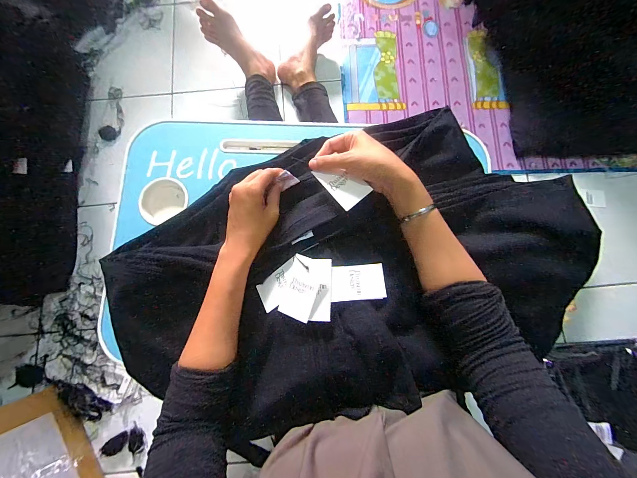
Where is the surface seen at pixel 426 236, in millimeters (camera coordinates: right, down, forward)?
(133, -4, 332)

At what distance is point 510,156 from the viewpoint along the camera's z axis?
688 millimetres

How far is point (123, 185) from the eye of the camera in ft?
1.418

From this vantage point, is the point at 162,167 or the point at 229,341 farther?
the point at 162,167

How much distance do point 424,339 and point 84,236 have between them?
0.799 m

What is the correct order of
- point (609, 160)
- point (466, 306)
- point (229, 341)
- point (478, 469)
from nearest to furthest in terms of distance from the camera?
point (478, 469)
point (466, 306)
point (229, 341)
point (609, 160)

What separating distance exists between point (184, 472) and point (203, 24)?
84.6 cm

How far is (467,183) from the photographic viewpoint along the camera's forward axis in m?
0.385

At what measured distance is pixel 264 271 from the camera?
0.385 metres

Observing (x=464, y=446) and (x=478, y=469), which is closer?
(x=478, y=469)

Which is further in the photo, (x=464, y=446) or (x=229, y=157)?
(x=229, y=157)

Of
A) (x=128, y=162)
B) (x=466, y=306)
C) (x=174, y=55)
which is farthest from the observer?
(x=174, y=55)

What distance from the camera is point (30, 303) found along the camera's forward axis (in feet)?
2.055

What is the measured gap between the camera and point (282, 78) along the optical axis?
707 millimetres

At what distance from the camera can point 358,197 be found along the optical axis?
352 millimetres

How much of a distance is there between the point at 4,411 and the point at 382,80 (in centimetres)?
109.1

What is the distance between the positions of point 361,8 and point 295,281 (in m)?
0.838

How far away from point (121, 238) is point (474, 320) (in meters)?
0.509

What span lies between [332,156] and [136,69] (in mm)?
764

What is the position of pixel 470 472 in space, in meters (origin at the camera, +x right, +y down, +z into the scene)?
(0.117, 0.180, 0.208)

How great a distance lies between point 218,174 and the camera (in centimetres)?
43.7

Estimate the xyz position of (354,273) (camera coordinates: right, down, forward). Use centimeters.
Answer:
(4.8, 4.6, 36.2)

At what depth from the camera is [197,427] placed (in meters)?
0.304
